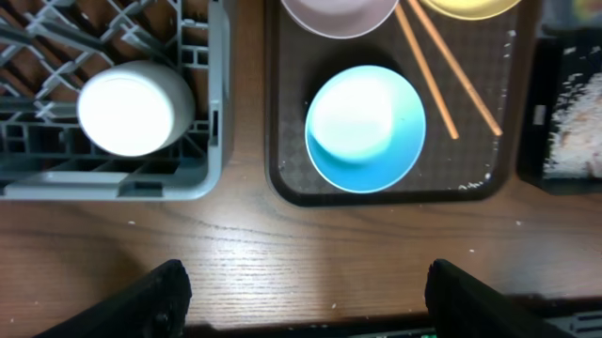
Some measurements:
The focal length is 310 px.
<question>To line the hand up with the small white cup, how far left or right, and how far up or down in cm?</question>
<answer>11 centimeters to the left and 2 centimeters up should do it.</answer>
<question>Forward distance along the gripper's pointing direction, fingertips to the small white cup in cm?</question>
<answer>I'd say 12 centimeters.</answer>
